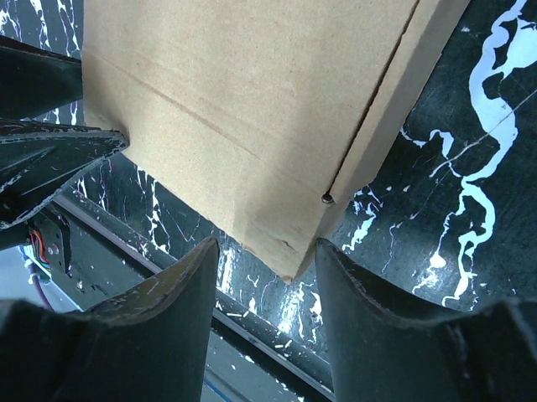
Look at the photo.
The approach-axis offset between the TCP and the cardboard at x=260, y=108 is 36 millimeters.
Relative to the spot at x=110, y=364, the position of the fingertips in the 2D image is higher.
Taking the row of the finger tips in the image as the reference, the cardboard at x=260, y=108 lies above it.
